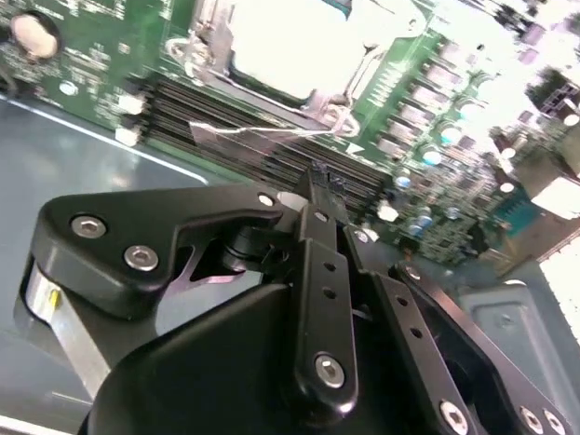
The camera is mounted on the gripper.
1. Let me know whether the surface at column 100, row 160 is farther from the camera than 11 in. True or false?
false
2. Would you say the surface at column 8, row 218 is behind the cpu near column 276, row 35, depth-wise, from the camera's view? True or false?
true
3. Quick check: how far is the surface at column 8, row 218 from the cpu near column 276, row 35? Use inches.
roughly 6.7 in
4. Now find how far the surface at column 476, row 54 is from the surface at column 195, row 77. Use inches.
roughly 5.2 in
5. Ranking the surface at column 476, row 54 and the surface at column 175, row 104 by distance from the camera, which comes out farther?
the surface at column 175, row 104
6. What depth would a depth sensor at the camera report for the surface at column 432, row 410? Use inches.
roughly 2.5 in
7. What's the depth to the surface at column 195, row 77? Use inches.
roughly 7.2 in
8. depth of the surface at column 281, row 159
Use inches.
roughly 8.3 in
